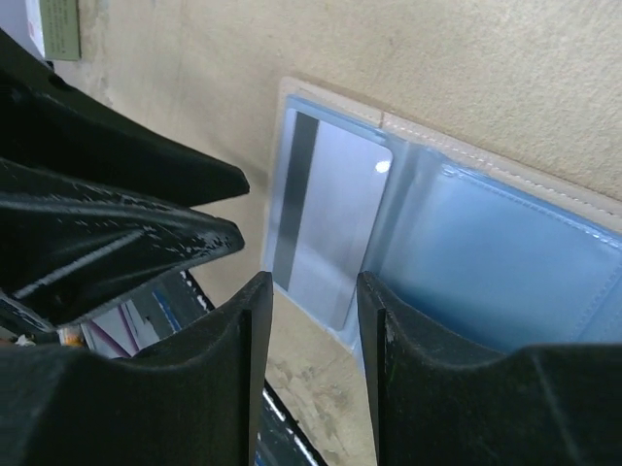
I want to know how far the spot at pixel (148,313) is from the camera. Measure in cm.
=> Estimated at 39.2cm.
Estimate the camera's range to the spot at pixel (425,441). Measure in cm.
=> 6.4cm or so.
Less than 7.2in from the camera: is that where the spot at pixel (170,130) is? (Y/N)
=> N.
